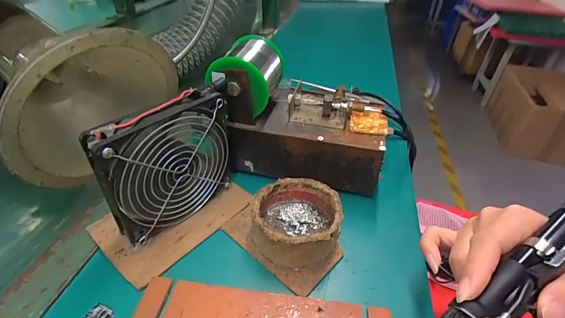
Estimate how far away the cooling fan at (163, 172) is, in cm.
29.2
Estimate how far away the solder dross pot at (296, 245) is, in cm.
29.9
